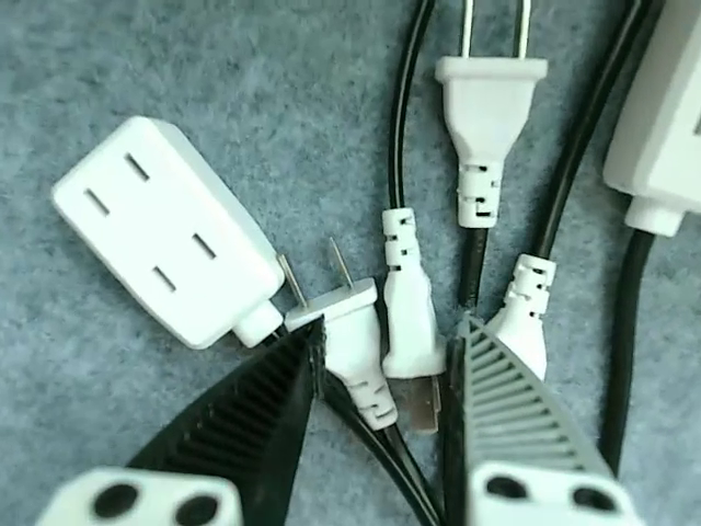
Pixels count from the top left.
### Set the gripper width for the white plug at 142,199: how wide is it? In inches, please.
1.1 in.

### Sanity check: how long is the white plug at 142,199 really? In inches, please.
2.0 in.

